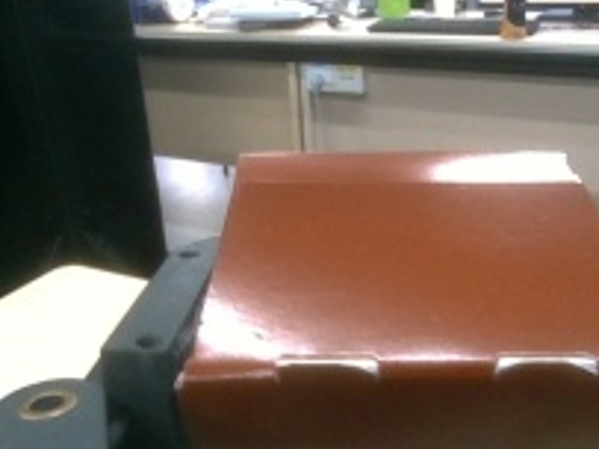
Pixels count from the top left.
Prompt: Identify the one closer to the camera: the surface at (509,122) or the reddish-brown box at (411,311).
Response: the reddish-brown box at (411,311)

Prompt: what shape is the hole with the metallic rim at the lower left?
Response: It's round, looking like an oval from this angle.

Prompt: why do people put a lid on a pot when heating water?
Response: It traps heat so the water boils faster.

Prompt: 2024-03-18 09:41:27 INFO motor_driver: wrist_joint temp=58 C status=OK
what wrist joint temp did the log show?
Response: 58 C

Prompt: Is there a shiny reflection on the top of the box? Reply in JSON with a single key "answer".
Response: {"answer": "yes"}

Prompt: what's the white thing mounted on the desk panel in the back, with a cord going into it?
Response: a power outlet

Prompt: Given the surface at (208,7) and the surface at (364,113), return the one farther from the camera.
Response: the surface at (208,7)

